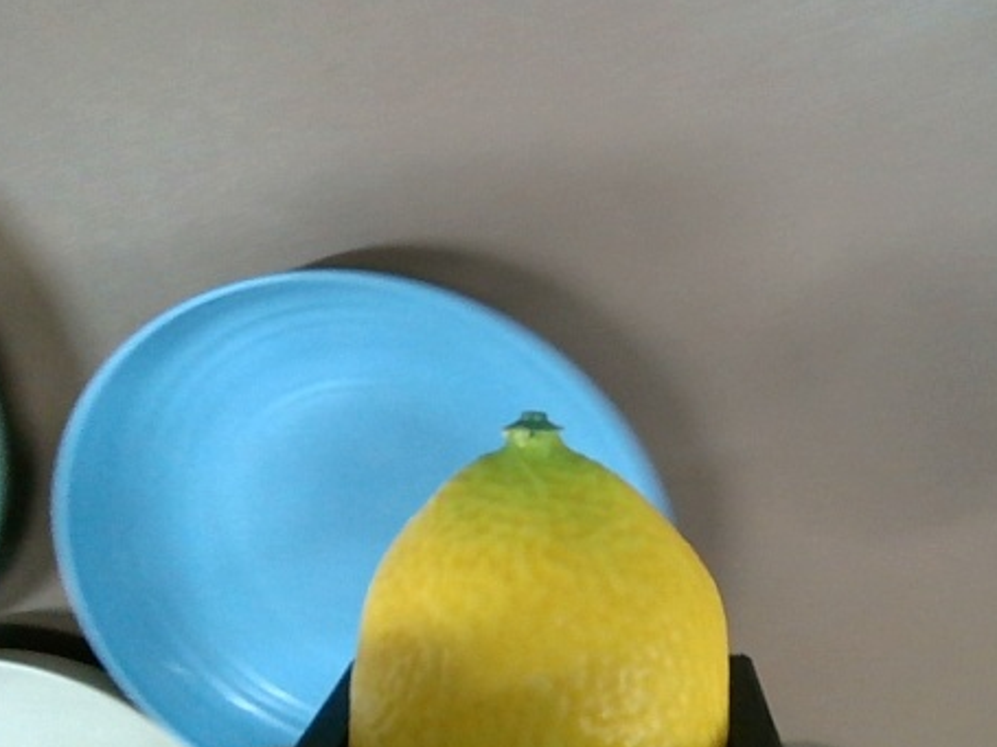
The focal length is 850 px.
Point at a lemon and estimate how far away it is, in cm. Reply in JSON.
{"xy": [540, 673], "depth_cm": 11.9}
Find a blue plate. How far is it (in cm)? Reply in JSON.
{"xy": [253, 509], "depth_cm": 27.7}
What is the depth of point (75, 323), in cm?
27.5
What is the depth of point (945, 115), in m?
0.228
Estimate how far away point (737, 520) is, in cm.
27.2
